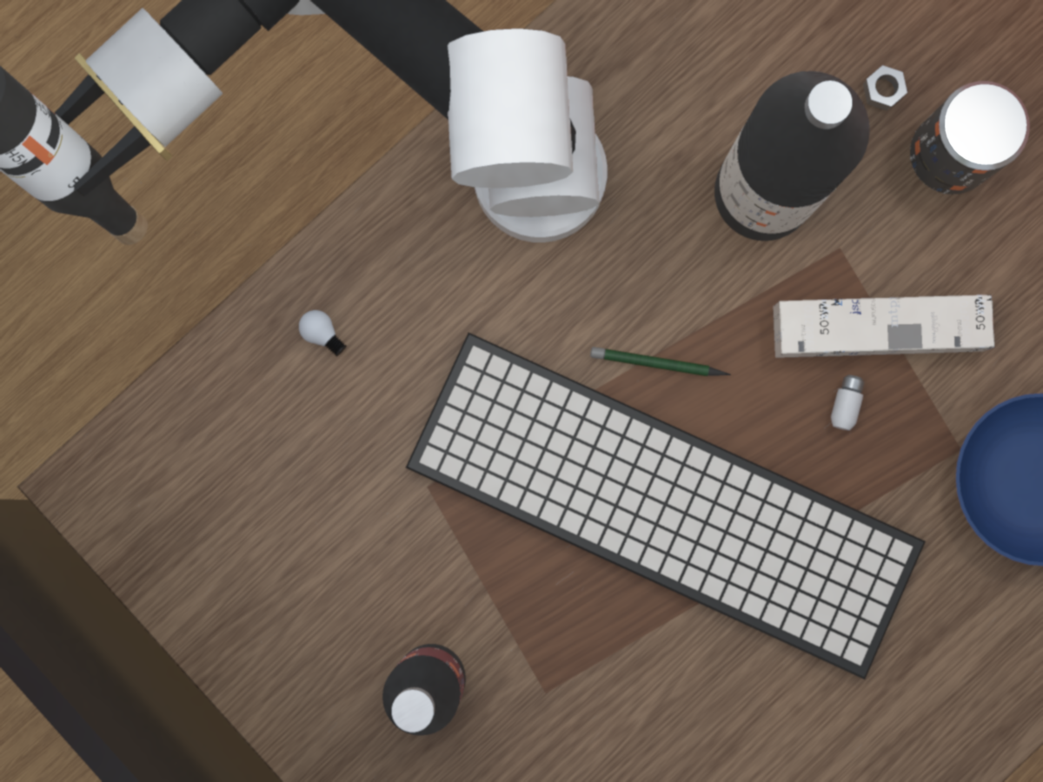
> What distance is the point at x=184, y=36 from the camera at?
4 ft.
> Which sits in front relative to the camera, the nut near x=893, y=79 or the bottle near x=57, y=163?
The bottle.
> What's the depth to the bulb near x=320, y=331?
5 ft.
> Is the distance from the camera to the point at x=509, y=12 smaller than the distance from the camera to the point at x=920, y=610? Write 1 for yes and 0 for no.
0
> Tell me how far into the scene the point at x=100, y=181 sits, measured from the camera.
4 ft.
> So is the point at x=945, y=80 further from the camera than 9 ft, would you say? Write 1 for yes and 0 for no.
0
> The bottle near x=57, y=163 to the bulb near x=320, y=331, how far?
1 ft.
